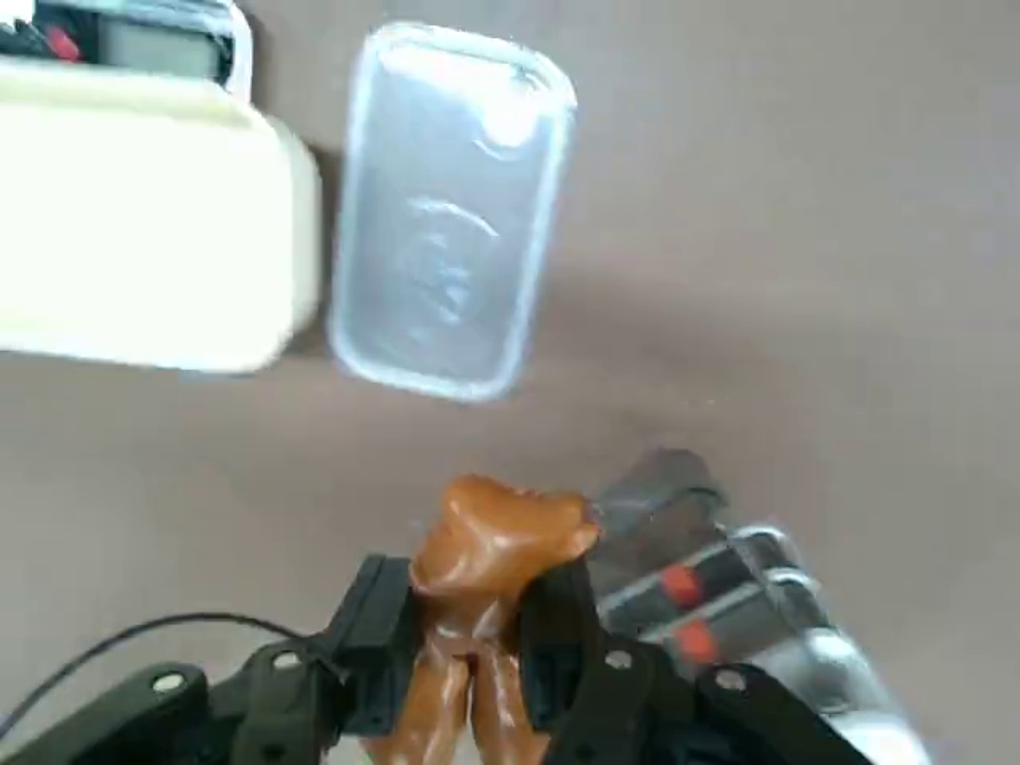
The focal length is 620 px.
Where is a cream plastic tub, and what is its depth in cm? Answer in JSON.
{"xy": [161, 206], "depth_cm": 30.7}
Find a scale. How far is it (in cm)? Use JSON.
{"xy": [179, 39], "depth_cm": 30.6}
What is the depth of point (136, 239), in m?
0.315
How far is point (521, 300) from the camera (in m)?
0.350
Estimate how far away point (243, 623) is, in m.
0.439
